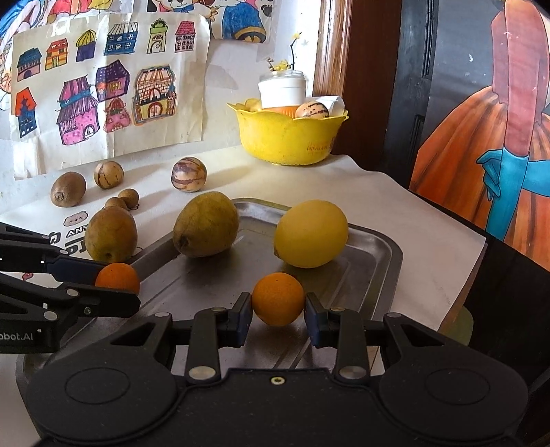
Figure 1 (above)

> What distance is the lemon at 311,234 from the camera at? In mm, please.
187 mm.
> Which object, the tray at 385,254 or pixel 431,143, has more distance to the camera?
Pixel 431,143.
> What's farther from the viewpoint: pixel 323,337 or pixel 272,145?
Pixel 272,145.
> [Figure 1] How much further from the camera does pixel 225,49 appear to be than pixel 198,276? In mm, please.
181 mm.
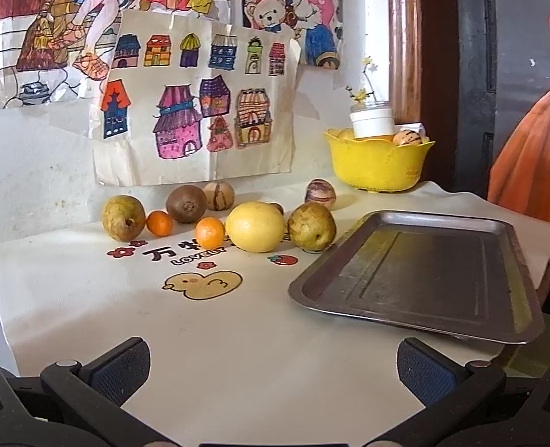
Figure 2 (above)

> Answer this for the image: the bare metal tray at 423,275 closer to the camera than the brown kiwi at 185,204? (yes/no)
Yes.
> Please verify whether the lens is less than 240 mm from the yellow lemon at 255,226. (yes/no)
No.
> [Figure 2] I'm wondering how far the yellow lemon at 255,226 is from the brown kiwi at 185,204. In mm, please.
134 mm.
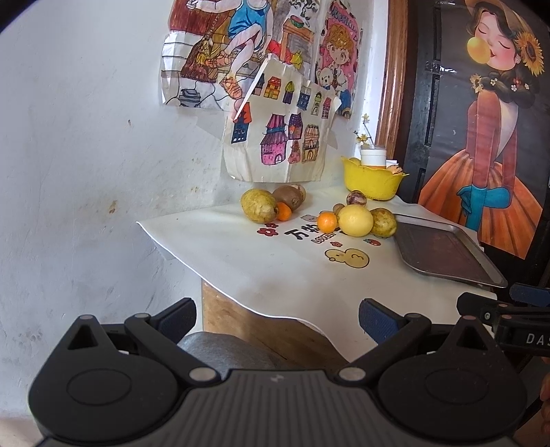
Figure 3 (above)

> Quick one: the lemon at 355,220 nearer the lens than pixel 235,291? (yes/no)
No.
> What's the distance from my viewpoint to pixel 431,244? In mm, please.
436 mm.
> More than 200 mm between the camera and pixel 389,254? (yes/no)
Yes.
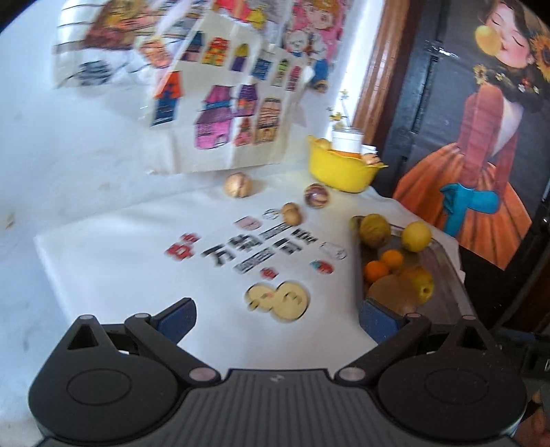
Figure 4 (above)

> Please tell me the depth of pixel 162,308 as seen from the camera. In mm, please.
202 mm.
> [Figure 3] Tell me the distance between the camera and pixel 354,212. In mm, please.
398 mm.
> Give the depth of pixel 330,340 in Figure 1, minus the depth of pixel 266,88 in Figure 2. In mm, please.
-534 mm.
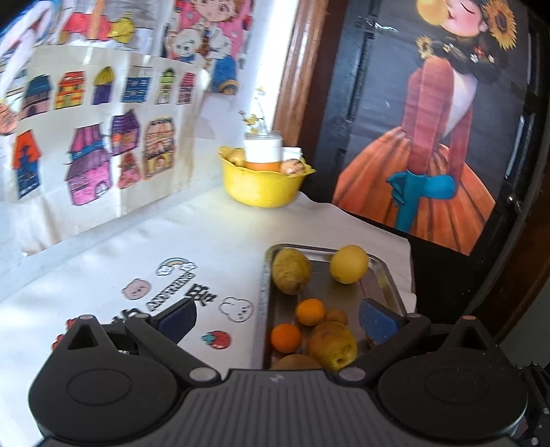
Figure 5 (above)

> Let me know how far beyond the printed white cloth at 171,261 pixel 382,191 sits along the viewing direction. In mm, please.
454 mm.
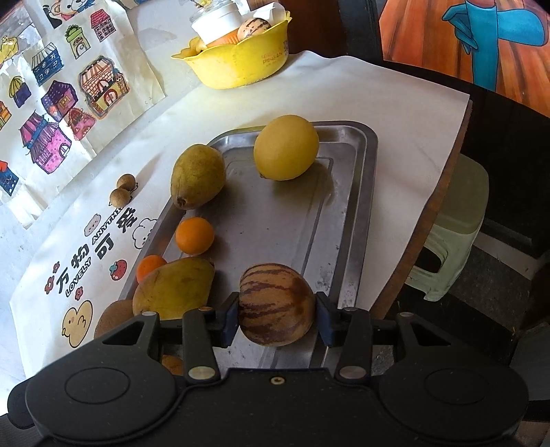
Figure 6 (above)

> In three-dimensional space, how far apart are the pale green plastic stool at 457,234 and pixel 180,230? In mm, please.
515 mm.
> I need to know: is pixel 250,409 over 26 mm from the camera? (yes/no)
Yes.
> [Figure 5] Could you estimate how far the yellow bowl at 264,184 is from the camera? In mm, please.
486 mm.
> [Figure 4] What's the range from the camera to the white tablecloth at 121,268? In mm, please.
224 mm.
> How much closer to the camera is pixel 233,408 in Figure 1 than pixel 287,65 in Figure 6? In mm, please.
343 mm.
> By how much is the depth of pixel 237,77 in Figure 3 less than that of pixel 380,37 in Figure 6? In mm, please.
73 mm.
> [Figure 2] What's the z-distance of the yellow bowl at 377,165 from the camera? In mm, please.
632 mm.
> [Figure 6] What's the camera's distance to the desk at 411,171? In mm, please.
211 mm.
